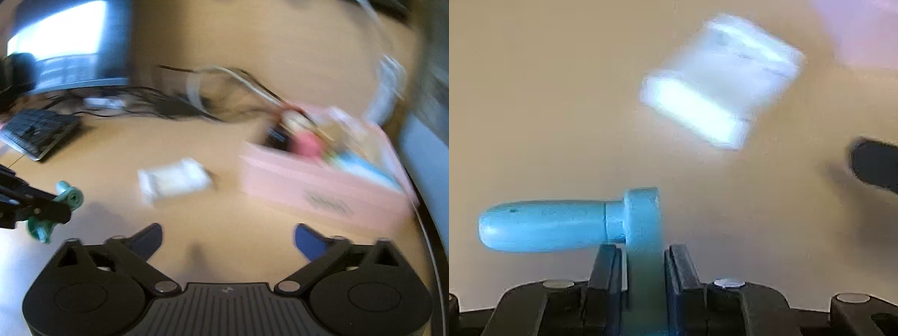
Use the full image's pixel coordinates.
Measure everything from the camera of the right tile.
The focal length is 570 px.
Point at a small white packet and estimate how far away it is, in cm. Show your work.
Location: (724, 80)
Edges: (685, 48), (762, 109)
Size in pixels = sqrt((762 - 685)**2 + (109 - 48)**2) = 98 px
True size ~ 5.1 cm
Distance = focal length * true size / size in pixels = 570 * 5.1 / 98 = 29.7 cm
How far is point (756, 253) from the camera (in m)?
0.23
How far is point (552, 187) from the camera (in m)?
0.24
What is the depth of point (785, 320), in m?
0.09
